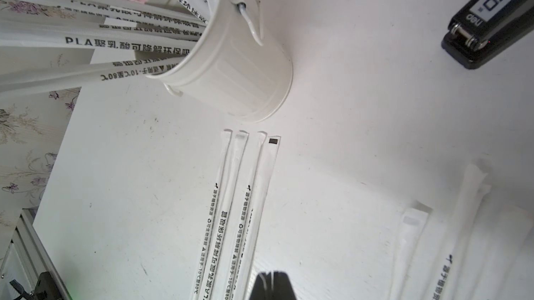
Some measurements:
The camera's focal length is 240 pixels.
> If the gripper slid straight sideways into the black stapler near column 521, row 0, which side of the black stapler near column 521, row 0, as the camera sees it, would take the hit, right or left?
Left
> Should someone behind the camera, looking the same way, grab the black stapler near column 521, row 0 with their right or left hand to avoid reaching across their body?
Right
